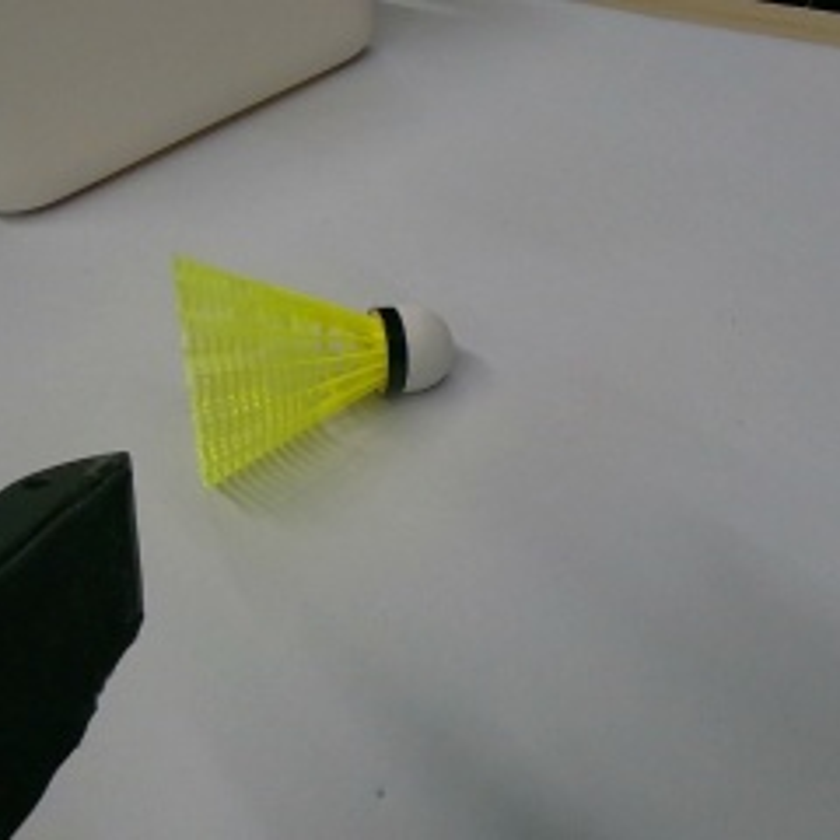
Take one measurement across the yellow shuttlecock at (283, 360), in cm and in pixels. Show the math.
Physical size: about 7.5 cm
Endpoints: (191, 373), (448, 339)
Apparent size = sqrt((448 - 191)^2 + (373 - 339)^2) = 259 px
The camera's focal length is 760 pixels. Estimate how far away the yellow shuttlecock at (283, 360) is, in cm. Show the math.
Distance = focal length * physical size / apparent size = 760 * 7.5 / 259 = 22.0 cm
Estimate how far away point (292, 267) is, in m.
0.292
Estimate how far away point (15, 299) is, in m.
0.310
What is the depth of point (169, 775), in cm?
16.4
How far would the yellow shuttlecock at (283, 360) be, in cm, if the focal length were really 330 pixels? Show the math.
Distance = focal length * physical size / apparent size = 330 * 7.5 / 259 = 9.6 cm
